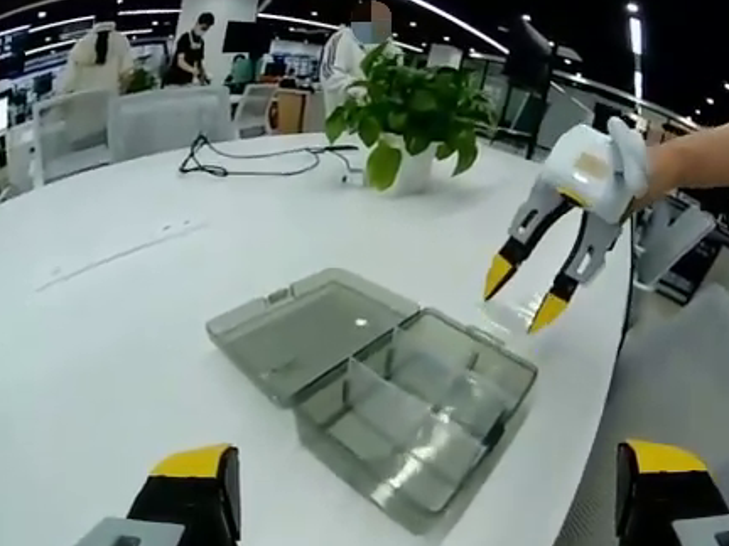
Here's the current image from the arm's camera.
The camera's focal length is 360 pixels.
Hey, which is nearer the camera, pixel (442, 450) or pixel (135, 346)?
Pixel (442, 450).
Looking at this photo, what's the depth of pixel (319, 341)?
~29.2 cm.
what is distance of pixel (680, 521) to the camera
~3.9 cm.
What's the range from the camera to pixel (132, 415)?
~22.1 cm.
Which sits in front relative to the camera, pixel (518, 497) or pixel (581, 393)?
Pixel (518, 497).
